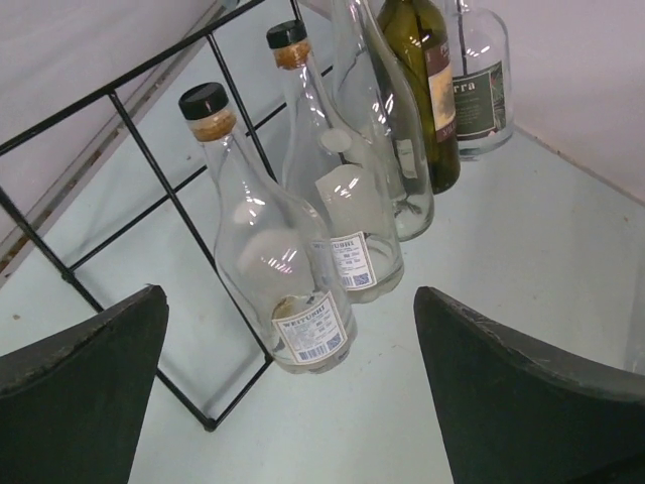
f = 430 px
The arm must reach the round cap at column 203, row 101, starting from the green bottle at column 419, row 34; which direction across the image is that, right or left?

left

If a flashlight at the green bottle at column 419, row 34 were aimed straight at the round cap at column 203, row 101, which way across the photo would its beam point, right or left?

left

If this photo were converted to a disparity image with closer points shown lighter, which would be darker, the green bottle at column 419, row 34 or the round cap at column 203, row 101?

the green bottle

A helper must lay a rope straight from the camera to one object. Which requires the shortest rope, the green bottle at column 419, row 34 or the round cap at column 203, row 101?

the round cap

